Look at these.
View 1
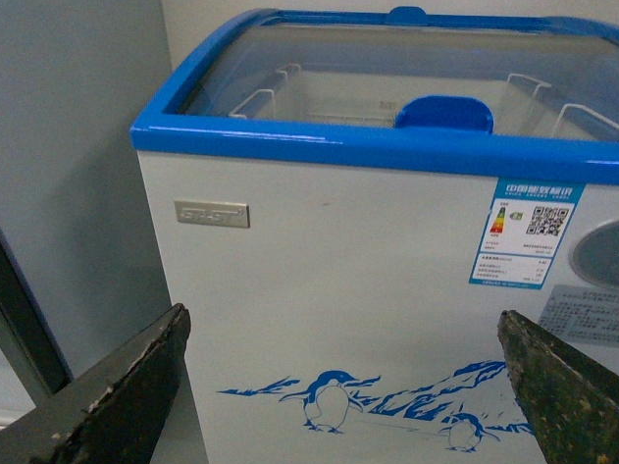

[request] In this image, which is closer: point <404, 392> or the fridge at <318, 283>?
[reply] The fridge at <318, 283>.
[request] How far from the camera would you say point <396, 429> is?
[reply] 0.490 m.
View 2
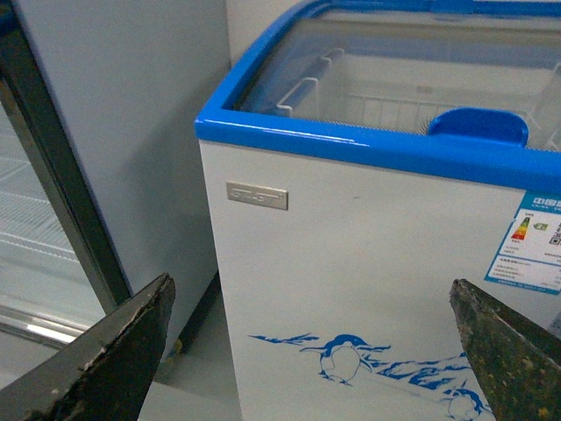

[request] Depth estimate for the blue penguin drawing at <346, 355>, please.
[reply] 0.492 m.
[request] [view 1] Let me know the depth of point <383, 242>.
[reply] 0.351 m.
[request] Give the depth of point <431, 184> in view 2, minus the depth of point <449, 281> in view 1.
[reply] -0.054 m.
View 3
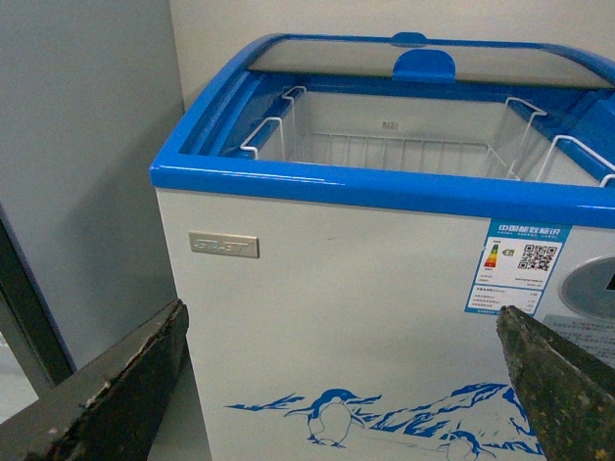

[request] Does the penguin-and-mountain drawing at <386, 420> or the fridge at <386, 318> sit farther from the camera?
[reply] The penguin-and-mountain drawing.
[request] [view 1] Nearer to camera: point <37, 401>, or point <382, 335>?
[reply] Point <382, 335>.
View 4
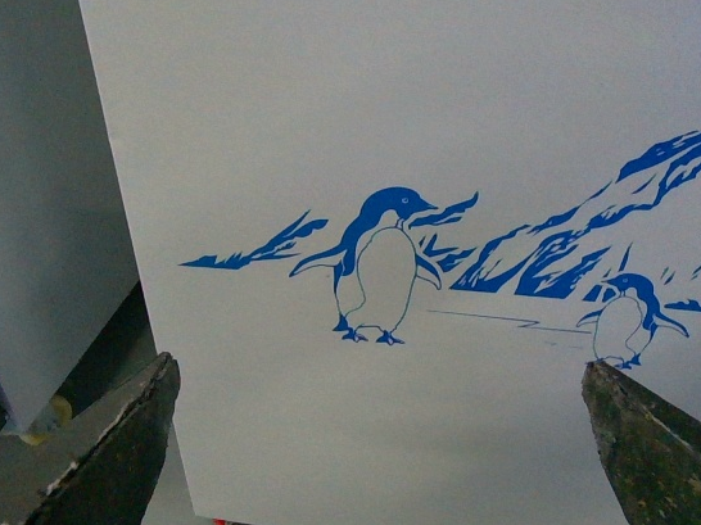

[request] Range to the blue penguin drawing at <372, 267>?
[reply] 0.358 m.
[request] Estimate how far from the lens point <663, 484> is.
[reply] 0.080 m.
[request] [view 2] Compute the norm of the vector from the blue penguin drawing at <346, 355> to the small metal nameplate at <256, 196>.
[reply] 0.274 m.
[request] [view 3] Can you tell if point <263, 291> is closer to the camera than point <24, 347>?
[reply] Yes.
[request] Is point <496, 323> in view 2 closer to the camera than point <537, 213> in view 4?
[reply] Yes.
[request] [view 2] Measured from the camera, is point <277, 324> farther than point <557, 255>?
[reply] Yes.
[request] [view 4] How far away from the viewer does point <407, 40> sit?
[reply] 0.278 m.
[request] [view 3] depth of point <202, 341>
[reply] 0.464 m.
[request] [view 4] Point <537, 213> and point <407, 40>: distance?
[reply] 0.131 m.
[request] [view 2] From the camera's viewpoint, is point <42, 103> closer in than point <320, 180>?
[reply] No.
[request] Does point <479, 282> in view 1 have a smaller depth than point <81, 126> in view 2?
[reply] Yes.
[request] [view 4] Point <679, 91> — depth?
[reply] 0.277 m.
